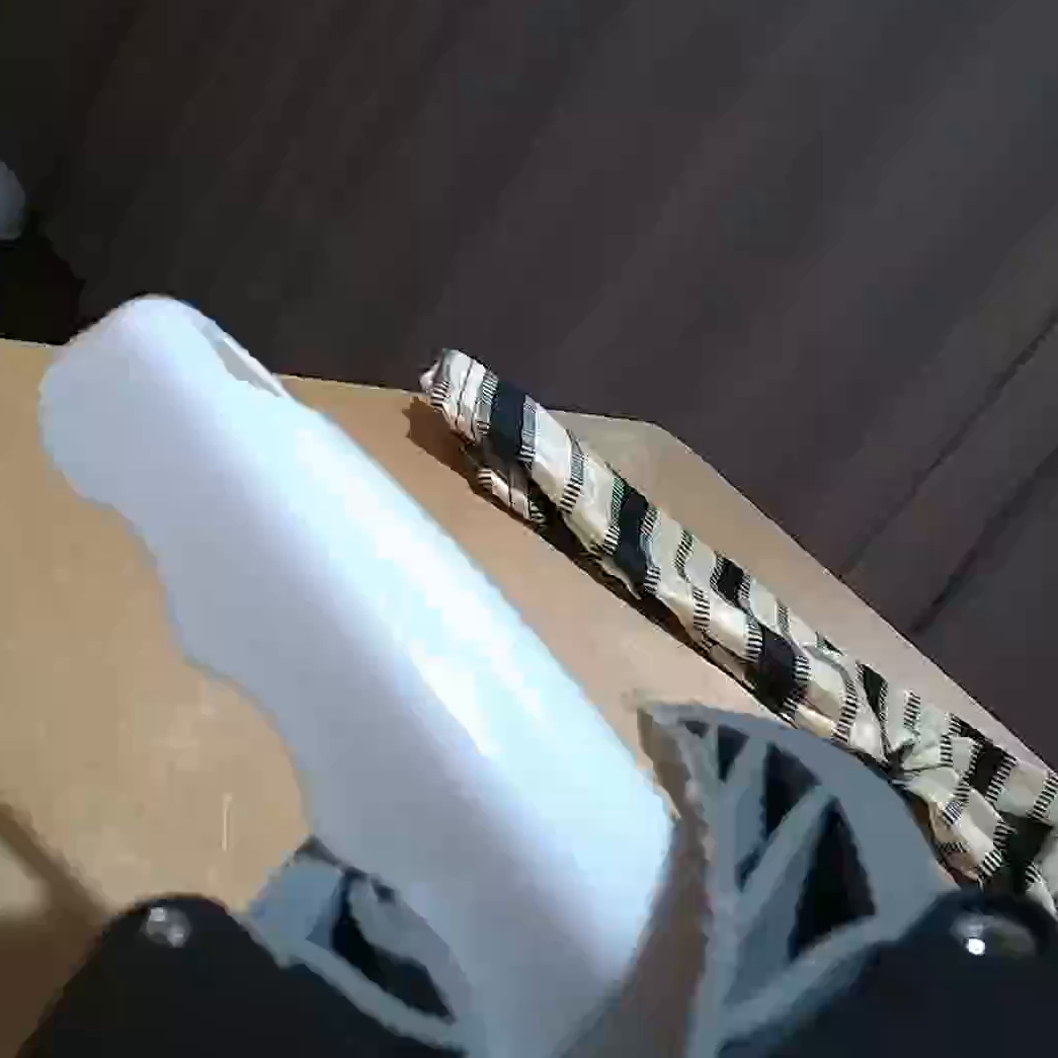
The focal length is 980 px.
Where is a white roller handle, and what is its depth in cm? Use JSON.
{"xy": [463, 771], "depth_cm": 8.7}
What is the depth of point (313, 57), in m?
1.522
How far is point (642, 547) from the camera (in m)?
0.342
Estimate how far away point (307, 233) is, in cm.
149.5
